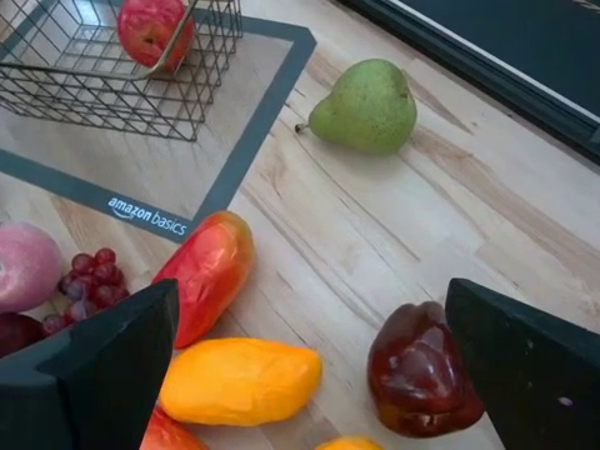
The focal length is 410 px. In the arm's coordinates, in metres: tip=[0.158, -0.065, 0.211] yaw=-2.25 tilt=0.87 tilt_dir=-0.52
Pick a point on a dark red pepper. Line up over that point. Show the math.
Dark red pepper: pixel (429, 405)
Spot straight below the gripper: (344, 392)
Gap right in the picture ≈ 0.050 m
Gap up in the picture ≈ -0.015 m
Picture right, in the arm's axes = (cos(yaw), sin(yaw)) = (cos(-2.25), sin(-2.25)) = (-0.628, -0.778)
Picture up, in the arm's axes = (-sin(yaw), cos(yaw)) = (0.778, -0.628)
Move = gap right × picture right + gap up × picture up = 0.050 × (-0.628, -0.778) + (-0.015) × (0.778, -0.628) = (-0.043, -0.029) m
Target = tip + move = (0.158, -0.065) + (-0.043, -0.029) = (0.115, -0.094) m
Length of the move = √((-0.043)² + (-0.029)²) = 0.052 m
Lined up before moving (within 0.02 m)? 0.052 ≥ 0.02, so no
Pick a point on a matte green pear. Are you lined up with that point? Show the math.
Matte green pear: pixel (363, 118)
Spot straight below the gripper: (344, 392)
Gap right in the picture ≈ 0.033 m
Gap up in the picture ≈ 0.206 m
Picture right, in the arm's axes = (cos(yaw), sin(yaw)) = (cos(-2.25), sin(-2.25)) = (-0.628, -0.778)
Picture up, in the arm's axes = (-sin(yaw), cos(yaw)) = (0.778, -0.628)
Move = gap right × picture right + gap up × picture up = 0.033 × (-0.628, -0.778) + 0.206 × (0.778, -0.628) = (0.140, -0.155) m
Target = tip + move = (0.158, -0.065) + (0.140, -0.155) = (0.298, -0.220) m
Length of the move = √(0.140² + (-0.155)²) = 0.209 m
Lined up (within 0.02 m)? 0.209 ≥ 0.02, so no
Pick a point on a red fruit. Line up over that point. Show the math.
Red fruit: pixel (81, 260)
Spot straight below the gripper: (344, 392)
Gap right in the picture ≈ -0.211 m
Gap up in the picture ≈ 0.102 m
Picture right, in the arm's axes = (cos(yaw), sin(yaw)) = (cos(-2.25), sin(-2.25)) = (-0.628, -0.778)
Picture up, in the arm's axes = (-sin(yaw), cos(yaw)) = (0.778, -0.628)
Move = gap right × picture right + gap up × picture up = -0.211 × (-0.628, -0.778) + 0.102 × (0.778, -0.628) = (0.212, 0.100) m
Target = tip + move = (0.158, -0.065) + (0.212, 0.100) = (0.370, 0.035) m
Length of the move = √(0.212² + 0.100²) = 0.234 m
Lined up before moving (within 0.02 m)? 0.234 ≥ 0.02, so no
